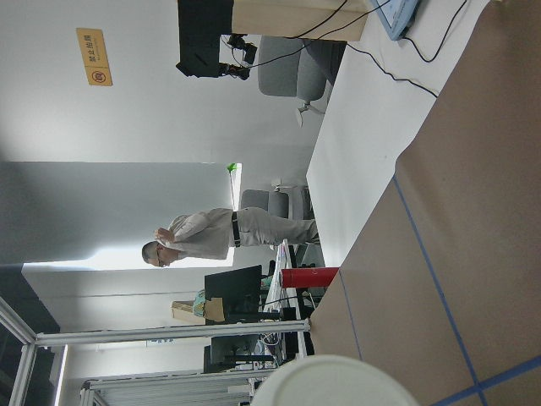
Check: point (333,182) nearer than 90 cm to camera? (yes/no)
no
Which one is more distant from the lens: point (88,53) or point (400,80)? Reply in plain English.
Looking at point (88,53) and point (400,80), the one further back is point (88,53).
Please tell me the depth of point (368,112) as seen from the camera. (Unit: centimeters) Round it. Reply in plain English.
Point (368,112) appears at a camera distance of 115 cm.
